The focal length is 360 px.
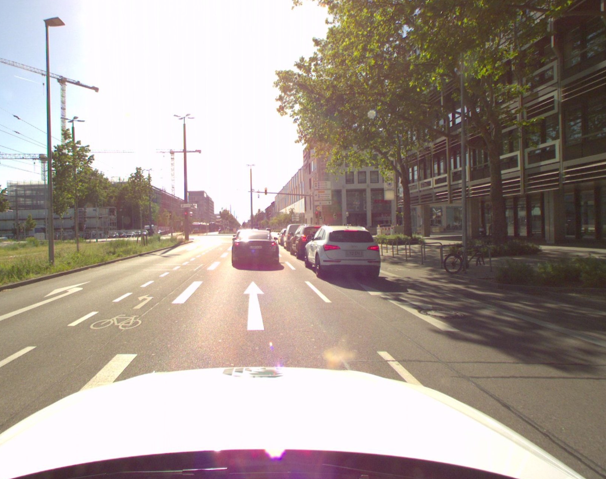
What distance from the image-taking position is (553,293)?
9.70 m

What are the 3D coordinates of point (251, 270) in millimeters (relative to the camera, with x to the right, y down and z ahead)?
(-1929, 1086, 12753)

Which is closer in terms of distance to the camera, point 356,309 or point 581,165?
point 356,309

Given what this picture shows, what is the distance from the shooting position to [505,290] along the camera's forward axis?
393 inches

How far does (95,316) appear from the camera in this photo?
582cm

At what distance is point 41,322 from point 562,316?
28.9ft

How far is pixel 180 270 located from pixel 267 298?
6086 mm

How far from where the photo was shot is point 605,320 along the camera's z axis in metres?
6.92

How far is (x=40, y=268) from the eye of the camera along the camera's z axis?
10746 mm

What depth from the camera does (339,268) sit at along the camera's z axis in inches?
433

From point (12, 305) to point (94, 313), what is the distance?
203 centimetres

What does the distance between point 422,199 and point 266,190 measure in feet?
54.3

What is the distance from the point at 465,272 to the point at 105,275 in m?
11.8

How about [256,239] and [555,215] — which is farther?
[555,215]

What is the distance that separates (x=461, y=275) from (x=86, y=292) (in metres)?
11.1

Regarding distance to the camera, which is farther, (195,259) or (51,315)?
(195,259)

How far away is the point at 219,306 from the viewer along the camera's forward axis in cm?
681

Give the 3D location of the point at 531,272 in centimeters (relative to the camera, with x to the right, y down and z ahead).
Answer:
(577, 83, 1051)

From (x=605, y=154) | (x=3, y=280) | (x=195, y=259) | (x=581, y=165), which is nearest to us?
(x=3, y=280)

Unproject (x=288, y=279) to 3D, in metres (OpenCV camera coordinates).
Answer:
(-0.52, 1.14, 10.67)

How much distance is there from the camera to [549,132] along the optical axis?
23.0 meters

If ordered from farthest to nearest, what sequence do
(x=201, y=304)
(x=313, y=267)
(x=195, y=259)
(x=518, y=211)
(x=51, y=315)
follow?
(x=518, y=211) → (x=195, y=259) → (x=313, y=267) → (x=201, y=304) → (x=51, y=315)

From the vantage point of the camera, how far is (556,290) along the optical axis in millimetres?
9945
